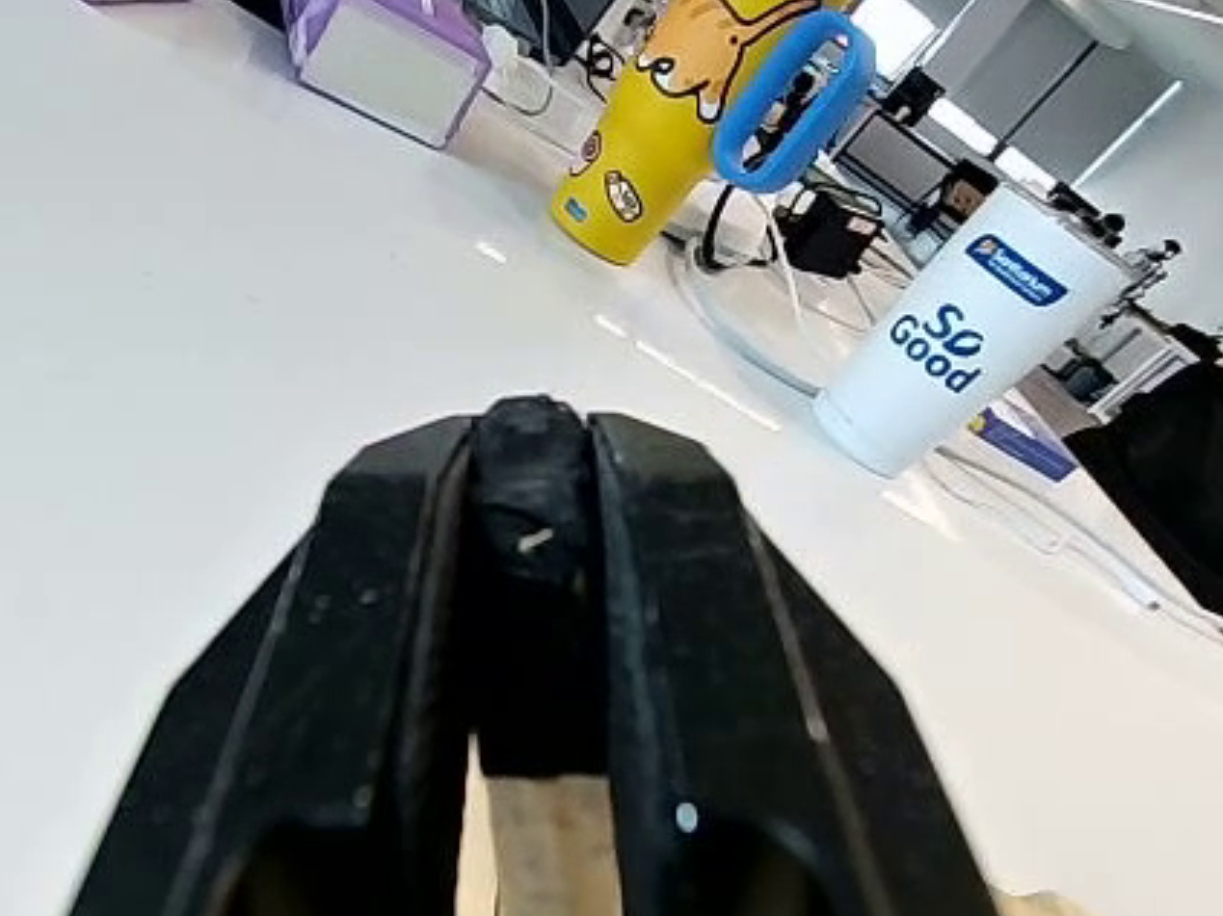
Prompt: open gripper how much for the white tumbler?
1) 7.7 cm
2) 5.1 cm
Response: 1)

Prompt: the depth at the yellow cup?
1) 29.8 cm
2) 47.9 cm
Response: 2)

Prompt: Give me the depth of the white tumbler.
1) 46.4 cm
2) 27.8 cm
Response: 1)

